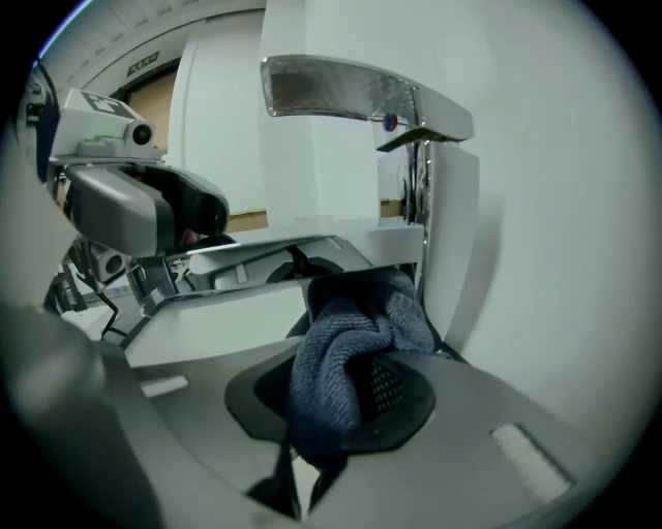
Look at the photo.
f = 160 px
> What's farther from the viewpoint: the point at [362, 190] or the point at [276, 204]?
The point at [276, 204].
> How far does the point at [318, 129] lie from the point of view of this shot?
Around 15.8 in.
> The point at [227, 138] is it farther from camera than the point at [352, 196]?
Yes.
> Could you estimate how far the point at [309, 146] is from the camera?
Around 18.3 in.
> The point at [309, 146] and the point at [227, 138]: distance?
Around 21.2 in.
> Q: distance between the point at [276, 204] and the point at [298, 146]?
Around 8.6 in.
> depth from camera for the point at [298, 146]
Around 18.1 in.
